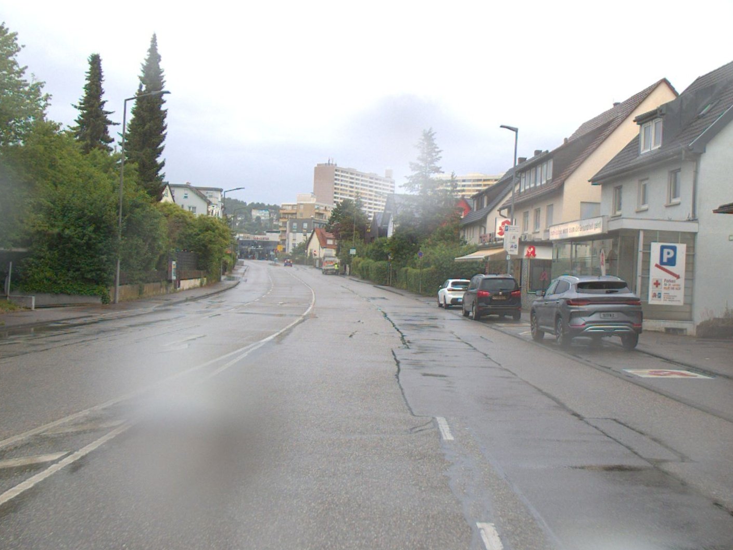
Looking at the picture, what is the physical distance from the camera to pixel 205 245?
6794cm

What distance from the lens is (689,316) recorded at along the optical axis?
2839 centimetres

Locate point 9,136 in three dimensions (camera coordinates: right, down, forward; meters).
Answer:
(-10.40, -3.85, 24.80)

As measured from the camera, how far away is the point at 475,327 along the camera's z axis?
27.6 m

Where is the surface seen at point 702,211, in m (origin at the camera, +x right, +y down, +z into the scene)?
(11.43, -2.05, 28.36)

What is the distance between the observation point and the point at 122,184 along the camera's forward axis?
36175 millimetres

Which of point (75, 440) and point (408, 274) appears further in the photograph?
point (408, 274)

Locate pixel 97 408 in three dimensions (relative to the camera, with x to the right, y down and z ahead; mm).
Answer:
(-3086, 1455, 9733)

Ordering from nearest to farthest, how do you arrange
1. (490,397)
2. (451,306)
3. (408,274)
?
(490,397)
(451,306)
(408,274)

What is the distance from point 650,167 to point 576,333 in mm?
15271

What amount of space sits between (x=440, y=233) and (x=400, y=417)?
6027cm

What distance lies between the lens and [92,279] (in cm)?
3559

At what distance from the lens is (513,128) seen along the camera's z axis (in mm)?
37134

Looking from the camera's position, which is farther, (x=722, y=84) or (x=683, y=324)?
(x=722, y=84)

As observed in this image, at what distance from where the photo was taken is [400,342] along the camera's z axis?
20558 millimetres

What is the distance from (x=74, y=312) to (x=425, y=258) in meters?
39.4

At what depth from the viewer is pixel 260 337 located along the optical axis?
2089cm

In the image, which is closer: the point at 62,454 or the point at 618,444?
the point at 62,454

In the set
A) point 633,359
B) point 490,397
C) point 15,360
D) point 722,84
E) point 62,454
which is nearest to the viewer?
point 62,454

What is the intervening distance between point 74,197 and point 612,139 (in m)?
27.2

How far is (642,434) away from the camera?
28.4 ft

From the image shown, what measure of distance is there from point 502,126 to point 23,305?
2102cm

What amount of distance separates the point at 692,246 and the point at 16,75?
2236 cm
